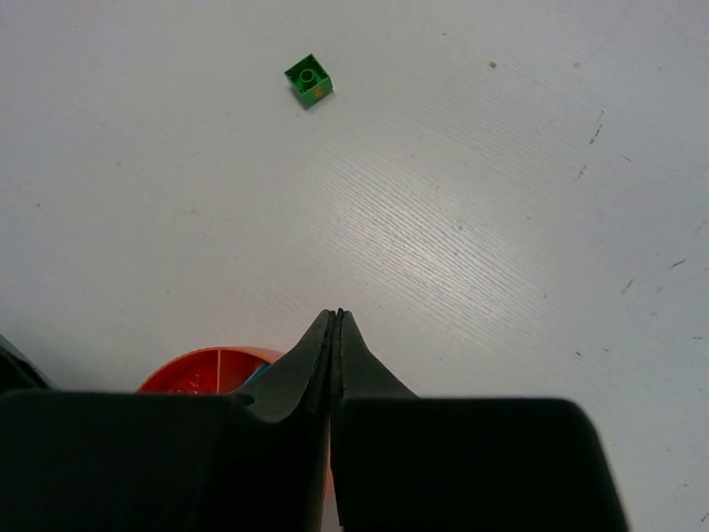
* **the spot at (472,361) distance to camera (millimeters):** 359
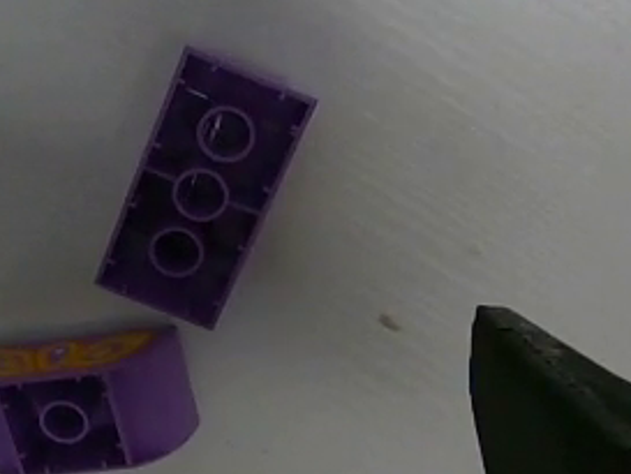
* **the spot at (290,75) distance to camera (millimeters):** 218
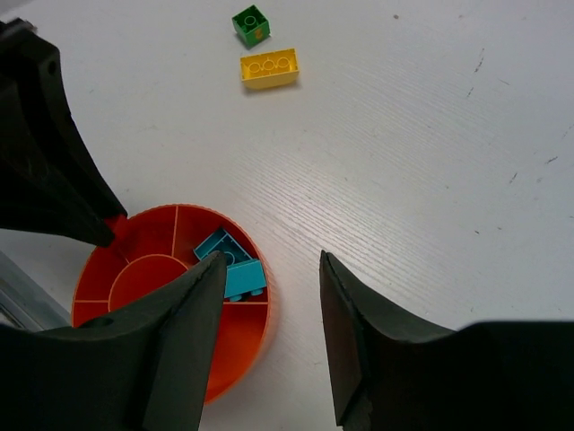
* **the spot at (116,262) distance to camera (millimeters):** 285
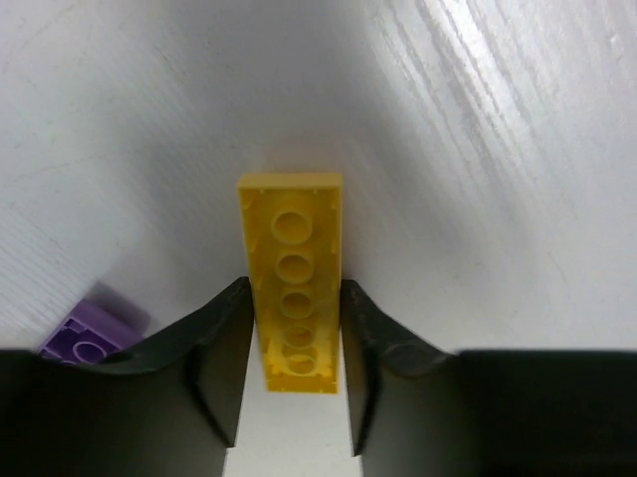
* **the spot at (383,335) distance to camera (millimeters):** 89
